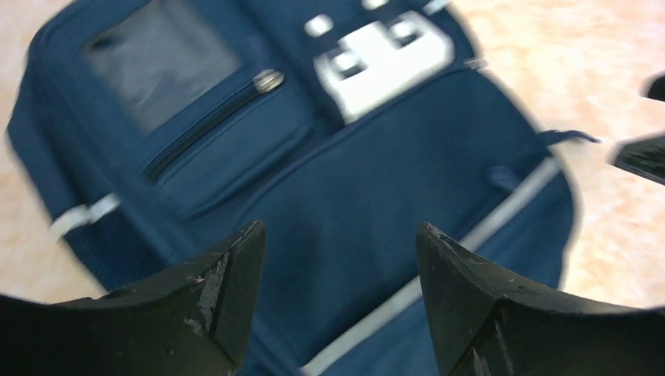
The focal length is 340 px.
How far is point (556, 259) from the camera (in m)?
0.248
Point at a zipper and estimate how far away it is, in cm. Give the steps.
Location: (269, 80)
Opposite edges: (147, 173), (279, 72)
Size in pixels = sqrt((279 - 147)**2 + (173 - 72)**2) = 166 px
Actual size ~ 10.7 cm
Depth = focal length * actual size / size in pixels = 340 * 10.7 / 166 = 21.9 cm
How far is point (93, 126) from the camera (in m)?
0.218
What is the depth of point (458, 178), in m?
0.241
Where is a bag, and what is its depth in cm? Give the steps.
Location: (312, 117)
Opposite edges: (37, 188), (569, 188)
Size in pixels = 569 - 37 = 532 px
Actual size ~ 38.6 cm
Depth = focal length * actual size / size in pixels = 340 * 38.6 / 532 = 24.7 cm
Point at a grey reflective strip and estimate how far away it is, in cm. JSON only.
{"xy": [546, 171], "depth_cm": 25.2}
